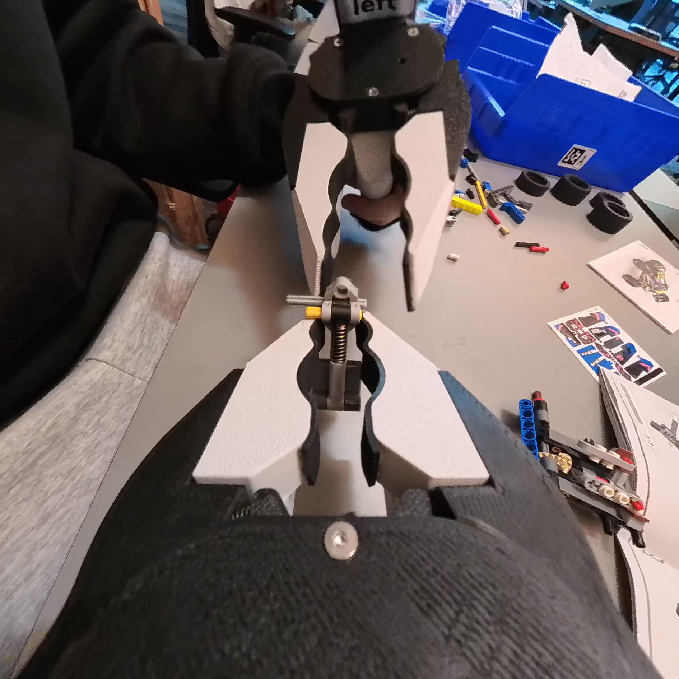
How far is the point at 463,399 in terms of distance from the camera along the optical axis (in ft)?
0.271

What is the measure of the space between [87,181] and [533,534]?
0.311 metres

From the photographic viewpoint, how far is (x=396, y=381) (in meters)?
0.089

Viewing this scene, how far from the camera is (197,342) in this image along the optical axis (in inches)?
7.02

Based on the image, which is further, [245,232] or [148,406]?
[245,232]

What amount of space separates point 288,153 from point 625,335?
1.108ft

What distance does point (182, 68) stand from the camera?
0.230m

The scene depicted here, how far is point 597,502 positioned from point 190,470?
0.691 feet

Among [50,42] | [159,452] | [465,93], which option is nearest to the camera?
[159,452]

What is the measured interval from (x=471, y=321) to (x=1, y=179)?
0.304m

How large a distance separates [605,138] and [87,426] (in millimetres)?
670

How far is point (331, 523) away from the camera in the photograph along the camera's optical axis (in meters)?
0.052

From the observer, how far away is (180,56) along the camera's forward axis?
0.233 m

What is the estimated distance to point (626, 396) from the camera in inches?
8.75

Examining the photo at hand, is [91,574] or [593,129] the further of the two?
[593,129]

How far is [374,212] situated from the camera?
0.215 m

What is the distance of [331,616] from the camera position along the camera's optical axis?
42 mm

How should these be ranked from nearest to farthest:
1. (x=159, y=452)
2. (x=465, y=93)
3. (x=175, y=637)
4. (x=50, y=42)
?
(x=175, y=637), (x=159, y=452), (x=465, y=93), (x=50, y=42)

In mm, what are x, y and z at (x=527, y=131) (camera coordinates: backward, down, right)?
(-397, -286, 260)

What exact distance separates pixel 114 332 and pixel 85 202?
0.094 meters

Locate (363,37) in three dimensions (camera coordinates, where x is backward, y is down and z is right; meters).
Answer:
(-0.160, -0.167, 0.014)

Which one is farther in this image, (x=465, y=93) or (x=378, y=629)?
(x=465, y=93)

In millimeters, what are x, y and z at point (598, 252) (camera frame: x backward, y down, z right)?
(-352, -106, 318)
